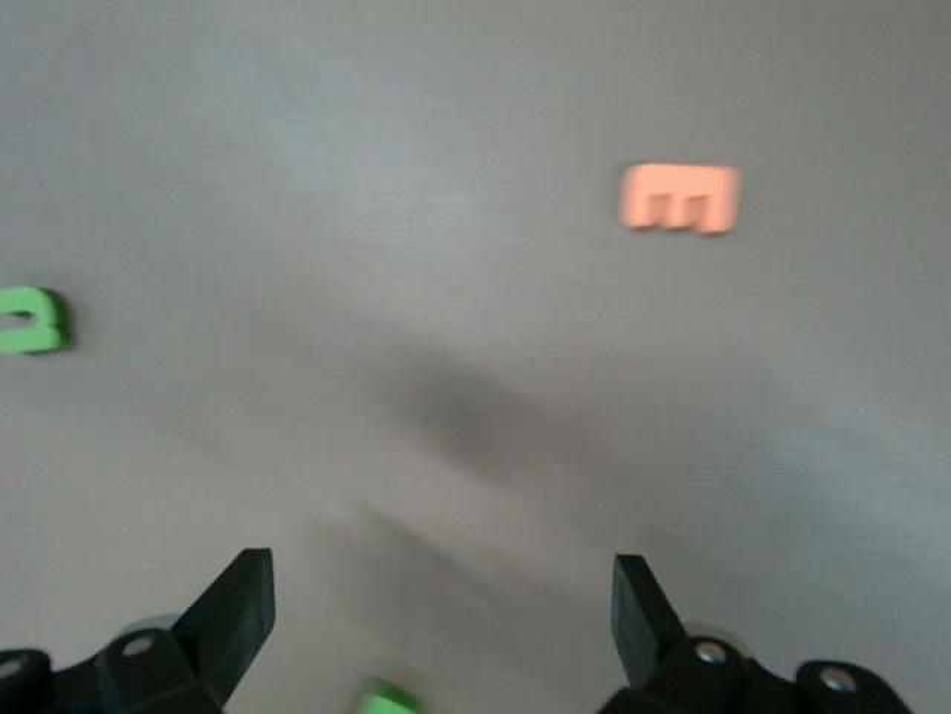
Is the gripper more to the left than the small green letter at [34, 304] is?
Nope.
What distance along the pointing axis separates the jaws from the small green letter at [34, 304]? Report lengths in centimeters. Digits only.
5.7
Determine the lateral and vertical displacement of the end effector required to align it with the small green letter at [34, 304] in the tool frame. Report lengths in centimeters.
left 15.7, up 8.0
